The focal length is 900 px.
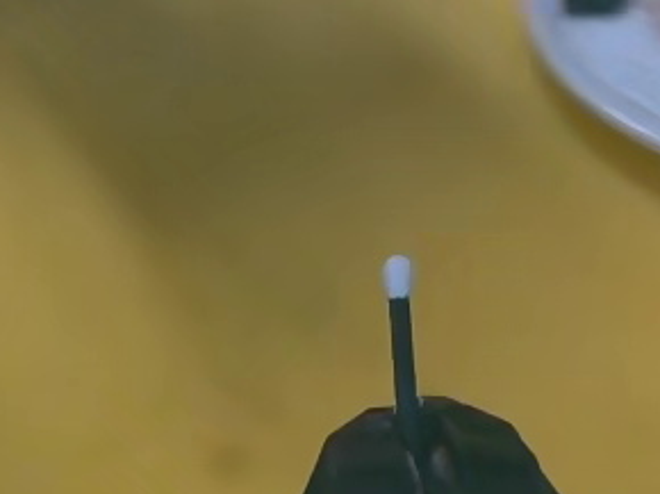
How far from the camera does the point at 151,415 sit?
0.451ft

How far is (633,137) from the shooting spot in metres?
0.162

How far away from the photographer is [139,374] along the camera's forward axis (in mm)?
143

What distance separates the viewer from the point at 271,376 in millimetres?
140

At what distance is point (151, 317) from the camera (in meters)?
0.151

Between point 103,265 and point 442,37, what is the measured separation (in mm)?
91

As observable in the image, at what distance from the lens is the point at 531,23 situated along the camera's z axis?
0.184 meters

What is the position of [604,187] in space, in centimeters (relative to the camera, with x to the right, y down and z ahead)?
(5.1, -1.1, 16.6)

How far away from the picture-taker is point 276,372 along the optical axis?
14.1 centimetres

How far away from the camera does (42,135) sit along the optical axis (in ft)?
0.614

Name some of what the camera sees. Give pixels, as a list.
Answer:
- dark match (403, 349)

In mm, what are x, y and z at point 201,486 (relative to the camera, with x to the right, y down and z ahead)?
(-19, 35, 128)
